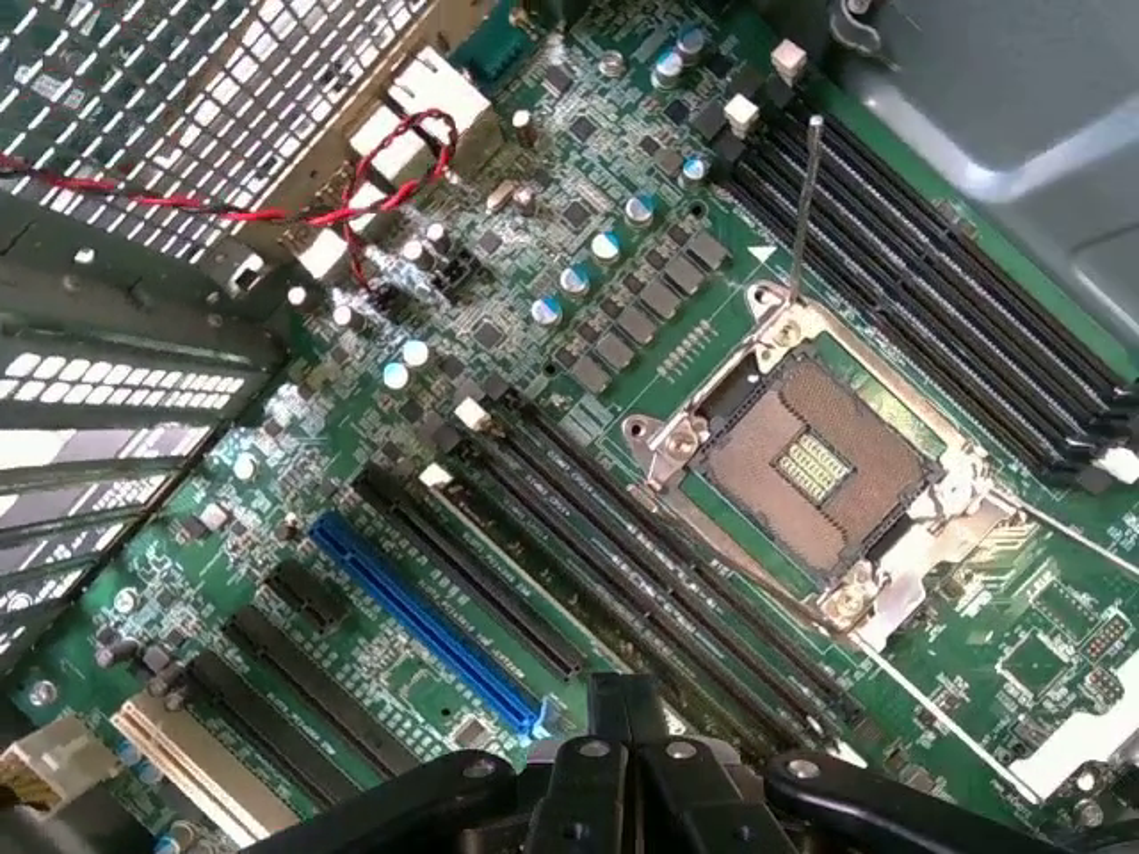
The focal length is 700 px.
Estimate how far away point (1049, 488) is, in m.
0.212
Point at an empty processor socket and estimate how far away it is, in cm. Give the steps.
Pixel: (812, 456)
Edge pixels: (741, 398), (883, 533)
Span in pixels = sqrt((883 - 741)^2 + (533 - 398)^2) = 196 px
True span ≈ 5.9 cm
Depth = focal length * true span / span in pixels = 700 * 5.9 / 196 = 21.1 cm
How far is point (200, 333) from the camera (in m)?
0.184
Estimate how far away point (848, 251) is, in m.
0.211
